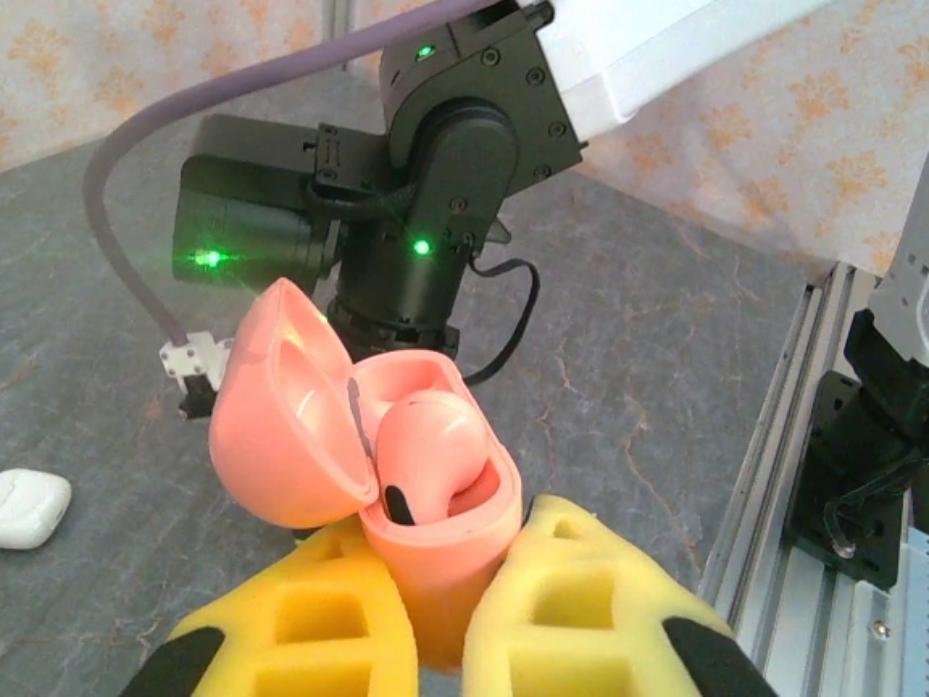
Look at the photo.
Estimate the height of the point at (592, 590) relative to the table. 299 millimetres.
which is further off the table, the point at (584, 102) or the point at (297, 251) The point at (584, 102).
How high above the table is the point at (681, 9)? 313 millimetres.
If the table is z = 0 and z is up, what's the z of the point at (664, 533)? 0 millimetres.
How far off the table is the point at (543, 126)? 271 millimetres.
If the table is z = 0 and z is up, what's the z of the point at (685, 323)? 0 millimetres.
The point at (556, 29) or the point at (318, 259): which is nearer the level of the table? The point at (318, 259).
